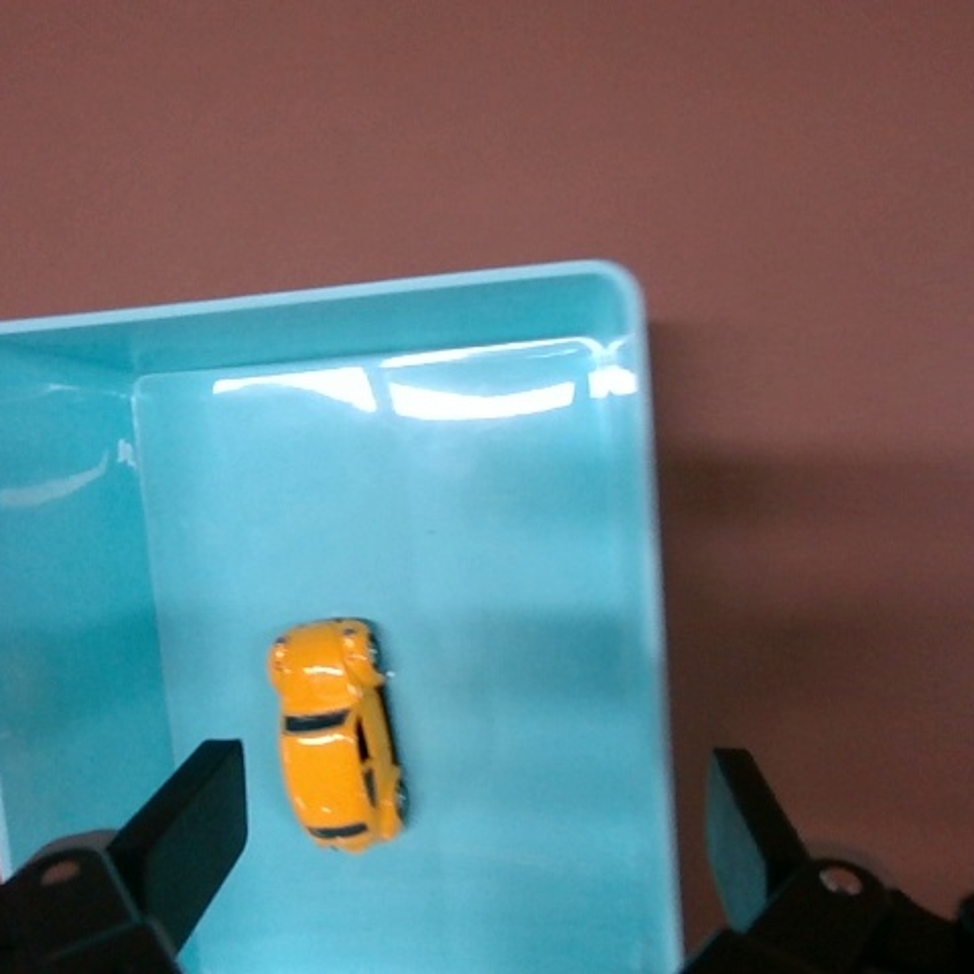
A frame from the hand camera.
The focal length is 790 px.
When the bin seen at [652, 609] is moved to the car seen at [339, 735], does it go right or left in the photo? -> left
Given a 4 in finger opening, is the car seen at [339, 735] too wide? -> no
